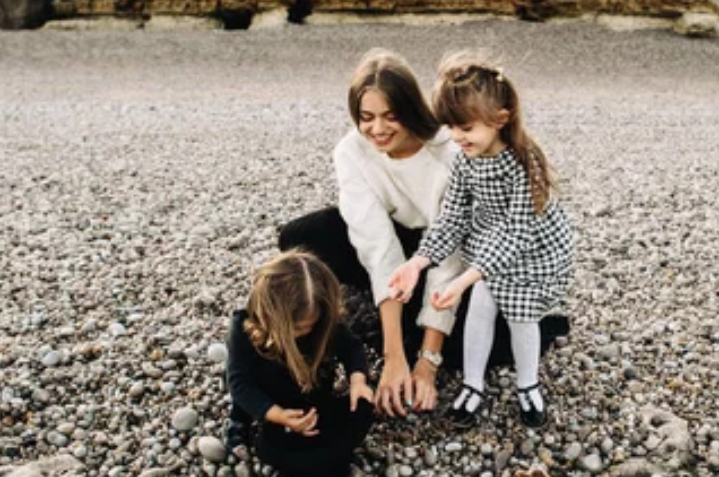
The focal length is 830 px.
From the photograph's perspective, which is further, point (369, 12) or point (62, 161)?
point (369, 12)

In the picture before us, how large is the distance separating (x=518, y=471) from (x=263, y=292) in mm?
1230

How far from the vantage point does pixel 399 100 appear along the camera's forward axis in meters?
3.60

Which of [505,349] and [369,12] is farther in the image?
[369,12]

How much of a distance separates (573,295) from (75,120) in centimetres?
955

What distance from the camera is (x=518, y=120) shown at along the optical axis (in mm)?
3484

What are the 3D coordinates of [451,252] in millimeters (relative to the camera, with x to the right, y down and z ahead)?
(415, 60, 3687)

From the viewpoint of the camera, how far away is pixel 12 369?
4.19 m

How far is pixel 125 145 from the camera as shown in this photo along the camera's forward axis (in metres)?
10.3

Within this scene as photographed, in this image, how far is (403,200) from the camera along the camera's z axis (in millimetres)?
3964

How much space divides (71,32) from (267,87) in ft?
24.3

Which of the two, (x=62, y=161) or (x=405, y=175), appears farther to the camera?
(x=62, y=161)

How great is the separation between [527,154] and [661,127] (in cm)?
913

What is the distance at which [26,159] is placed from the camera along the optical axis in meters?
9.37

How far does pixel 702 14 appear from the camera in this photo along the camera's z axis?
20440mm

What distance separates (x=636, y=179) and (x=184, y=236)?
4.42 metres

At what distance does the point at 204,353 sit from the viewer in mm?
4187

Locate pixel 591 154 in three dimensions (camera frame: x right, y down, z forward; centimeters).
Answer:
(275, -99, 952)

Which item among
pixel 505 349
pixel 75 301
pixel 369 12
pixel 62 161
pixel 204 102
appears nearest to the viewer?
pixel 505 349

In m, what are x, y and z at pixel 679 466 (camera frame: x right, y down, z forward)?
(1.31, 0.93, 3.29)

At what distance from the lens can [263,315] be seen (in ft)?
10.4

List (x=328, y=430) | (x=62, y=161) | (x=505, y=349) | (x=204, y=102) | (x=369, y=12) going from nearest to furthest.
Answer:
(x=328, y=430), (x=505, y=349), (x=62, y=161), (x=204, y=102), (x=369, y=12)

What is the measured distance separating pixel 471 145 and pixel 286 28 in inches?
712
